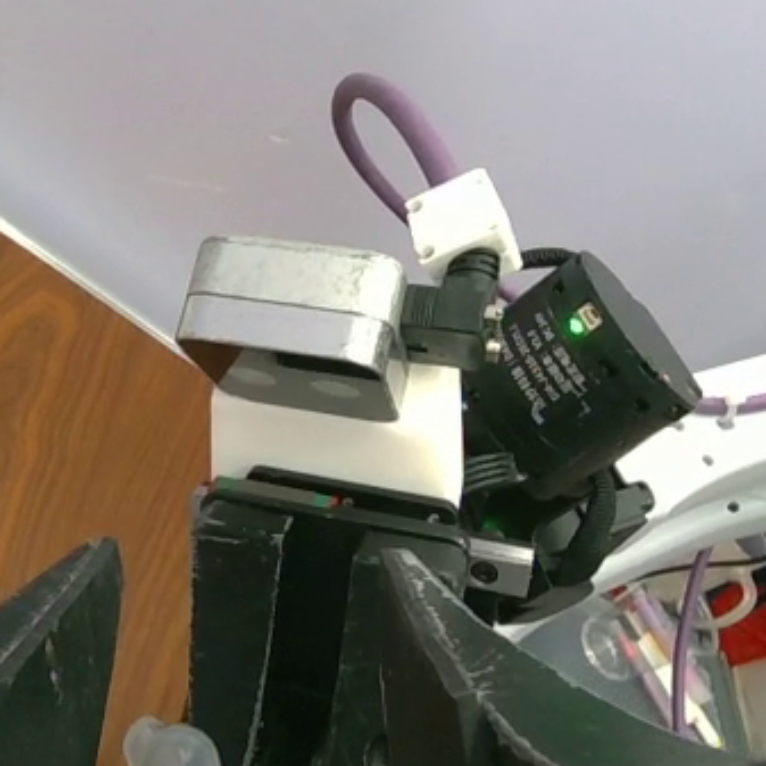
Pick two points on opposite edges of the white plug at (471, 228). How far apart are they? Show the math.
Real span ≈ 1.9 cm
Edges: (414, 249), (506, 216)
Apparent span = √((506 - 414)² + (249 - 216)²) = 98 px
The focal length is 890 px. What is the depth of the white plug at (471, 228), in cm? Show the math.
Distance from the camera = focal length × real span / apparent span = 890 × 1.9 / 98 = 17.3 cm
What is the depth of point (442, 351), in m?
0.177
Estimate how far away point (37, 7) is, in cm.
62.5
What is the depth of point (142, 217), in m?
0.715
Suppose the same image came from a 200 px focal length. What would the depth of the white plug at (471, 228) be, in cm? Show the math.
Distance from the camera = focal length × real span / apparent span = 200 × 1.9 / 98 = 3.9 cm
